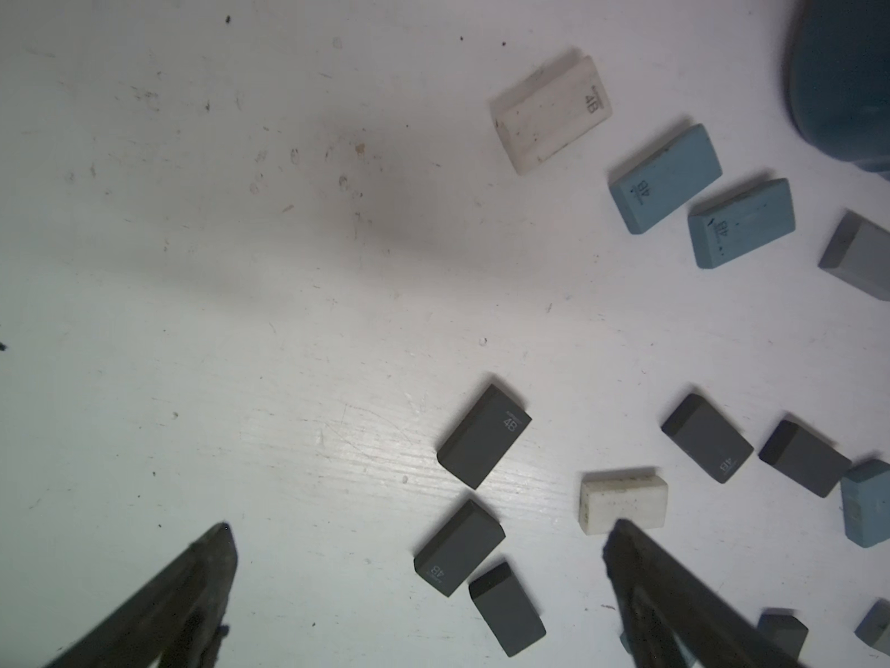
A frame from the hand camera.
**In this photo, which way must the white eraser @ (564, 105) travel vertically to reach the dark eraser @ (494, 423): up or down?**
down

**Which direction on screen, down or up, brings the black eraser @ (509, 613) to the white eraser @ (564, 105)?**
up

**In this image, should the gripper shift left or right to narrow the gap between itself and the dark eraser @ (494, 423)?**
right

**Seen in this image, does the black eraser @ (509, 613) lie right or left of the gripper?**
right

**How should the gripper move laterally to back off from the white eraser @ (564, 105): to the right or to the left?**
left

